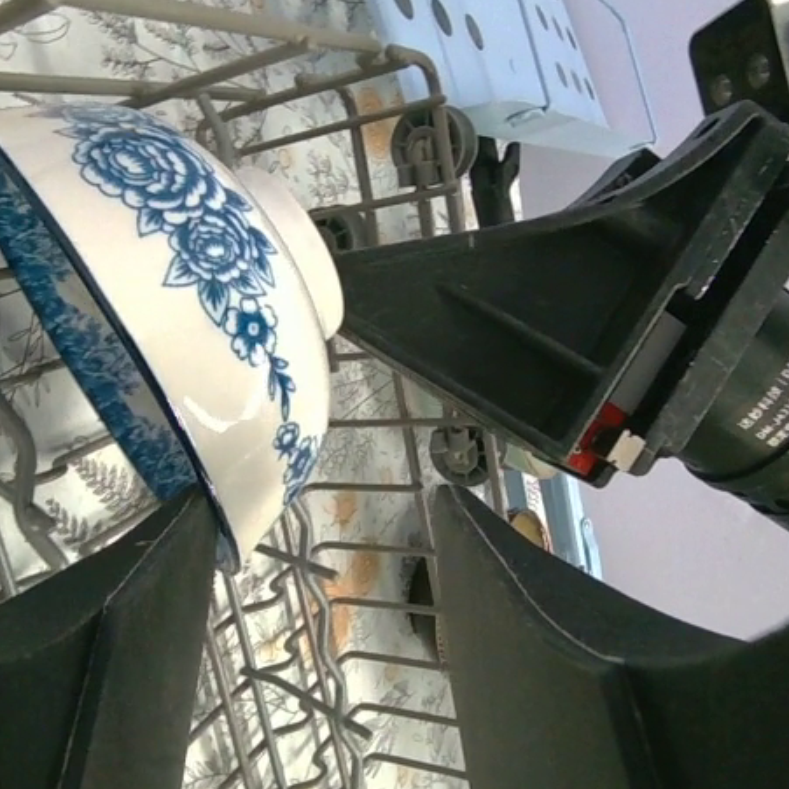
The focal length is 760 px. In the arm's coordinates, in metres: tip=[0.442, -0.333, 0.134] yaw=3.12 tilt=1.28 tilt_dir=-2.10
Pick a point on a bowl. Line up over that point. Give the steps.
Bowl: at (163, 252)
Where the gripper would land: (278, 490)
Offset right in the picture ≈ -0.031 m
Offset up in the picture ≈ 0.043 m
Picture right, in the arm's axes = (cos(yaw), sin(yaw)) = (cos(3.12), sin(3.12)) = (-1.000, 0.022)
Picture up, in the arm's axes = (-sin(yaw), cos(yaw)) = (-0.022, -1.000)
Move = offset right × picture right + offset up × picture up = -0.031 × (-1.000, 0.022) + 0.043 × (-0.022, -1.000) = (0.030, -0.044) m
Goal = tip + move = (0.442, -0.333) + (0.030, -0.044) = (0.472, -0.377) m
Distance to move = √(0.030² + (-0.044)²) = 0.053 m
Already lined up (within 0.02 m)? 0.053 ≥ 0.02, so no
